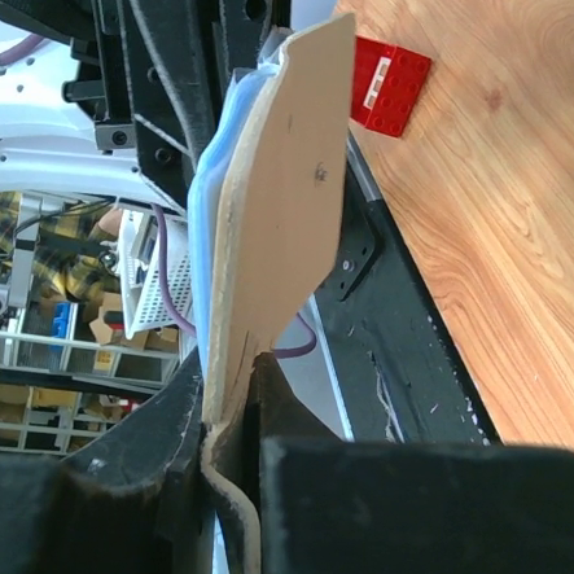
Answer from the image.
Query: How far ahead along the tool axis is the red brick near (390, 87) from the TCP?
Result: 31.2 cm
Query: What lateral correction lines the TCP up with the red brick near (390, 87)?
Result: right: 10.6 cm
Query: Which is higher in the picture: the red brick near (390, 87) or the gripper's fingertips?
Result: the red brick near (390, 87)
